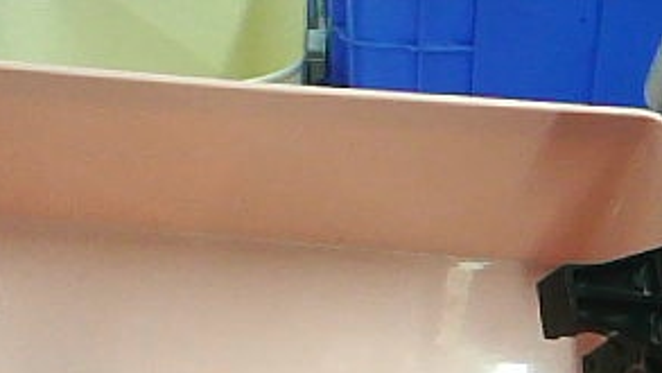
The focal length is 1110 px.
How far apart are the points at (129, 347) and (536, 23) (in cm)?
26.5
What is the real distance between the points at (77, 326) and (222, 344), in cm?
6.5
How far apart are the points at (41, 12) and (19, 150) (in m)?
0.45
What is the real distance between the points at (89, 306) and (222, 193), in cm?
7.8
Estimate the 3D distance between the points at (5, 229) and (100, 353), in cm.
8.3
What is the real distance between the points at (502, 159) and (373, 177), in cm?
5.8
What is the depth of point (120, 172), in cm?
49.6
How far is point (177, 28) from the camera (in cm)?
91.6
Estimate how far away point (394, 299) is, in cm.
51.5
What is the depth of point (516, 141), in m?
0.47
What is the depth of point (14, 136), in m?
0.48
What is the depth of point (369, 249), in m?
0.53
